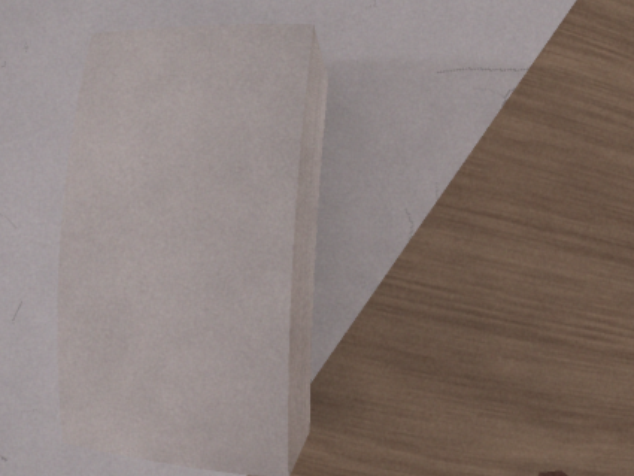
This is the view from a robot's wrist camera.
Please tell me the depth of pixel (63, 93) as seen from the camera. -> 0.175 metres
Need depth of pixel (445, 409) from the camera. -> 0.151 metres
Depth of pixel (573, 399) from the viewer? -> 0.146 metres
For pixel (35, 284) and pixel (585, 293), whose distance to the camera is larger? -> Pixel (35, 284)
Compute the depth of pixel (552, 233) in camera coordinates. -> 0.150 metres
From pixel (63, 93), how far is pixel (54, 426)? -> 0.121 metres
